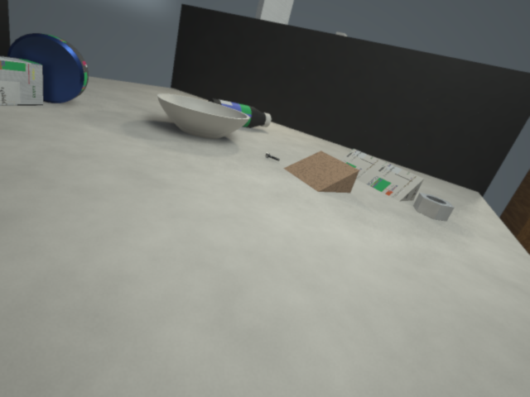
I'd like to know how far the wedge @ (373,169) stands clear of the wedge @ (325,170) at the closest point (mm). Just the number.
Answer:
68
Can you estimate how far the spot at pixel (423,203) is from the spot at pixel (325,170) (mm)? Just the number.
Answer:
131
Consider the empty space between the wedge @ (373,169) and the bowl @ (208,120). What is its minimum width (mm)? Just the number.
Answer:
160
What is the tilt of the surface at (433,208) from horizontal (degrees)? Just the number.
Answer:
90
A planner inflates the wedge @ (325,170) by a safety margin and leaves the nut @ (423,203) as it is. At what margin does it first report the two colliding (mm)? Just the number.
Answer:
89
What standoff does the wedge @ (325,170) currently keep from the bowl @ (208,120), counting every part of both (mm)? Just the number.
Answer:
100
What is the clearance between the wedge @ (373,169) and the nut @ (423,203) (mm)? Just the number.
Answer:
15
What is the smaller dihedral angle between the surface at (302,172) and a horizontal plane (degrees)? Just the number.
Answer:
29
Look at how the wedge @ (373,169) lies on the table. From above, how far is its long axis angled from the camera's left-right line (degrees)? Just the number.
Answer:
55
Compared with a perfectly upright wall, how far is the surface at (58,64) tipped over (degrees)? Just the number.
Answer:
0
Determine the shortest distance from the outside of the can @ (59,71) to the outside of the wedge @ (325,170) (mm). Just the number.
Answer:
299
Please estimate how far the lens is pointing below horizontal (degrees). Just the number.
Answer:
21
